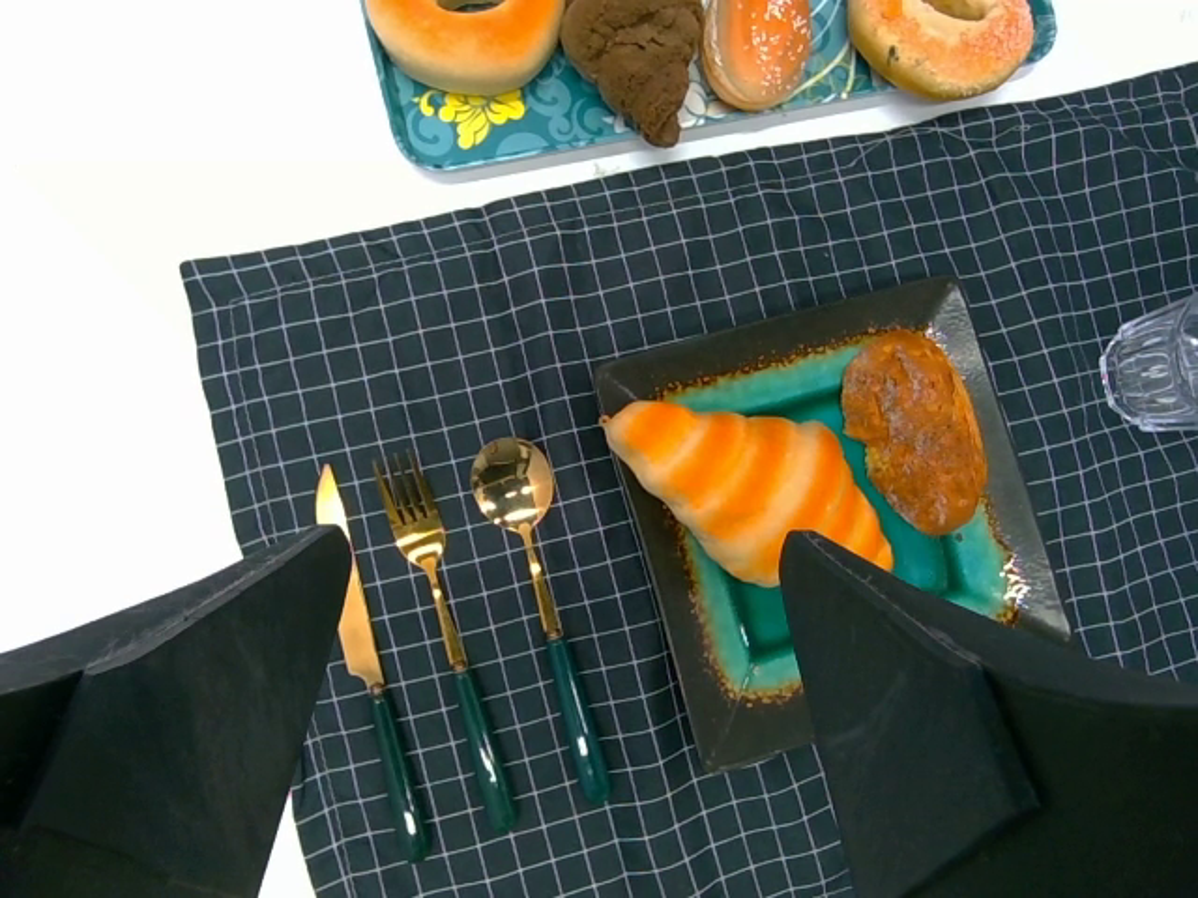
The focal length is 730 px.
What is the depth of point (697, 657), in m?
0.352
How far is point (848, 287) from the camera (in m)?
0.398
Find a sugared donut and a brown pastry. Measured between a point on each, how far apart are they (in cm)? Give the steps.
Sugared donut: pixel (938, 47), depth ≈ 36.6 cm
Brown pastry: pixel (905, 401), depth ≈ 36.3 cm
Difference across the image ≈ 18.1 cm
Depth difference = 36.6 - 36.3 = 0.3 cm
Total distance = √(difference across the image² + depth difference²) = √(18.1² + 0.3²) = 18.1 cm
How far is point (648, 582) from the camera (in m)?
0.363
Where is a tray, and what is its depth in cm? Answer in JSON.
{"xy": [442, 131], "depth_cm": 37.9}
